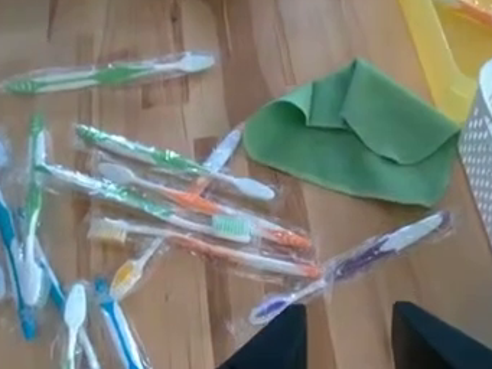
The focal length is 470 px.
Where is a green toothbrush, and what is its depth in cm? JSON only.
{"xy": [54, 79], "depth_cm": 42.0}
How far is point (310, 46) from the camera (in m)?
0.45
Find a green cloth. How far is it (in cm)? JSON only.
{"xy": [349, 133], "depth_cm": 40.9}
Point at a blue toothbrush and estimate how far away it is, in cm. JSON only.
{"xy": [116, 320], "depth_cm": 33.7}
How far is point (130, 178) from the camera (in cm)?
37.8
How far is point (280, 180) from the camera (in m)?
0.39
